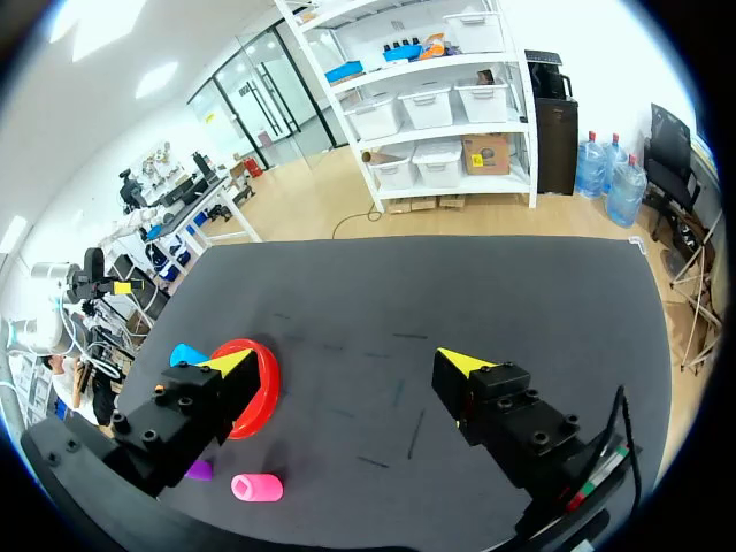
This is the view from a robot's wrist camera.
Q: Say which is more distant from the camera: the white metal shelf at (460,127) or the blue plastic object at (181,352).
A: the white metal shelf
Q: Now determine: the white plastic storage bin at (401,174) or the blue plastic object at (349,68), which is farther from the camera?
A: the white plastic storage bin
